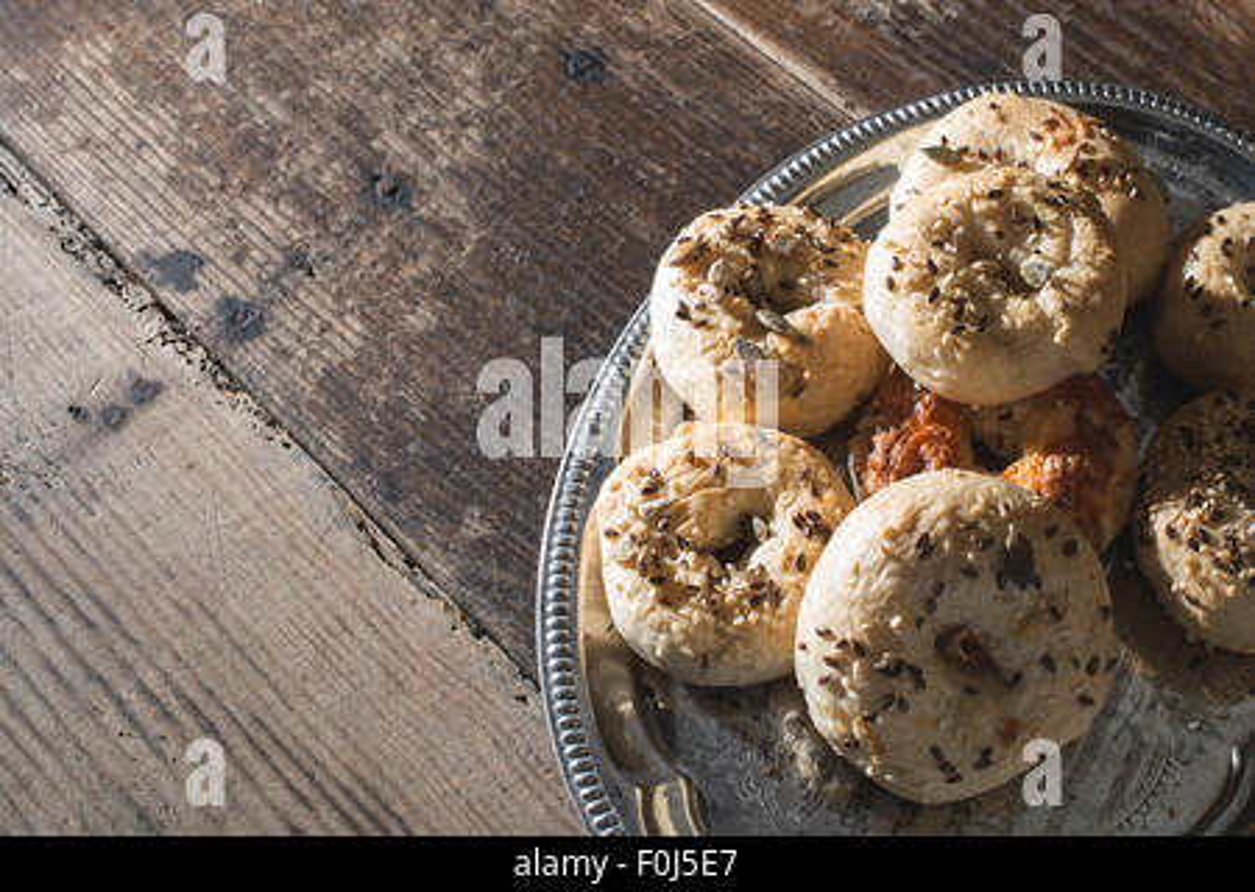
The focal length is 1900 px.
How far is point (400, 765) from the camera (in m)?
0.69
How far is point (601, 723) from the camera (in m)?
0.63
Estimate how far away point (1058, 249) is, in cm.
61.0
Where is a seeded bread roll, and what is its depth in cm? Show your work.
Position in the image: (955, 634)
Opposite edges: (865, 773), (1041, 500)
Apparent span = √((1041 − 865)² + (773 − 500)²) = 325 px
Actual span ≈ 10.0 cm
Depth = focal length × actual span ÷ apparent span = 1900 × 10.0 ÷ 325 = 58.5 cm
